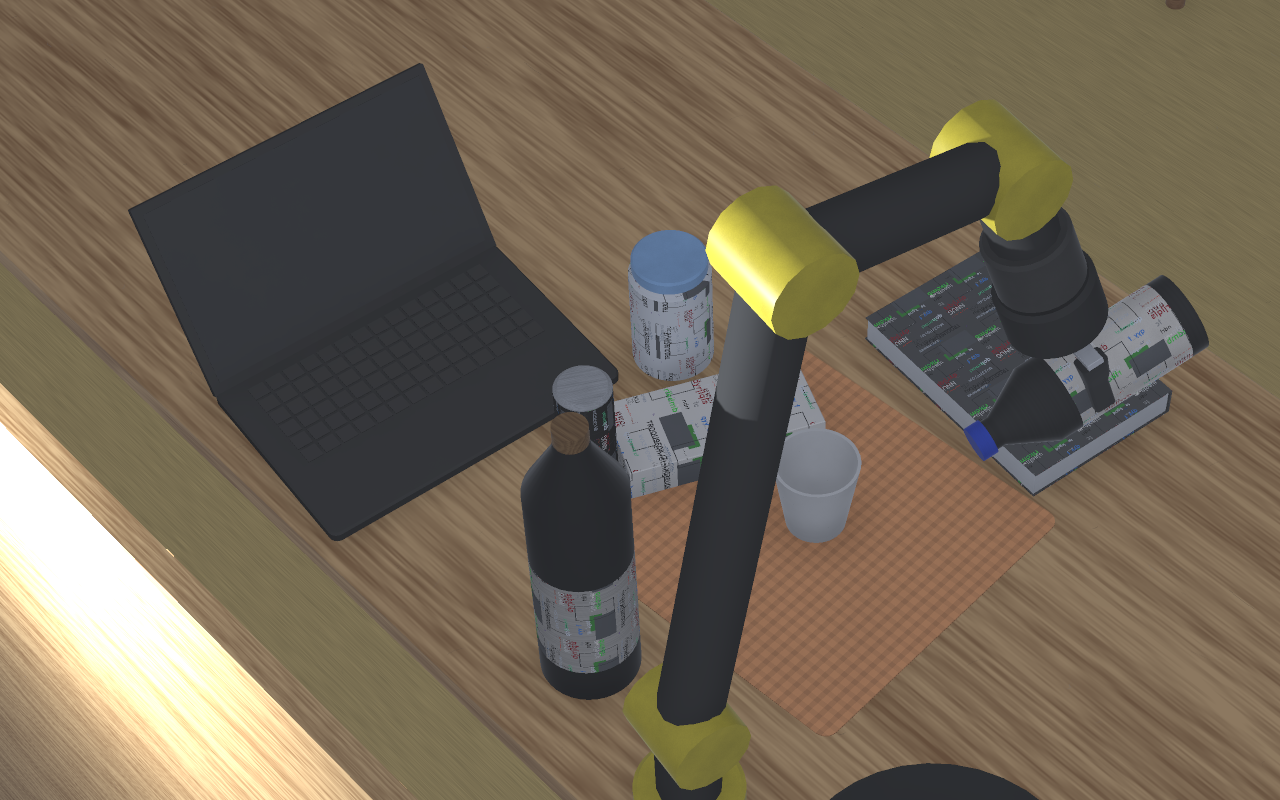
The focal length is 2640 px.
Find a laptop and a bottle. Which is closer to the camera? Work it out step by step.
Laptop: pixel (359, 305), depth ≈ 253.2 cm
Bottle: pixel (1058, 388), depth ≈ 204.8 cm
Comparison: 204.8 < 253.2
Answer: bottle
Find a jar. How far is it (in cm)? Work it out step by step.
Pixel: (671, 305)
Edges: (668, 230), (673, 380)
Apparent span = sqrt((673 - 668)^2 + (380 - 230)^2) = 150 px
True span ≈ 14.6 cm
Distance = focal length * true span / apparent span = 2640 * 14.6 / 150 = 257.0 cm
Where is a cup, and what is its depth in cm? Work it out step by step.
Pixel: (817, 483)
Edges: (803, 540), (828, 430)
Apparent span = sqrt((828 - 803)^2 + (540 - 430)^2) = 113 px
True span ≈ 10.0 cm
Distance = focal length * true span / apparent span = 2640 * 10.0 / 113 = 233.6 cm
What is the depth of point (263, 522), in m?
3.275
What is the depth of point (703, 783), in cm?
208.5
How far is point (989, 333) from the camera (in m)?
2.467
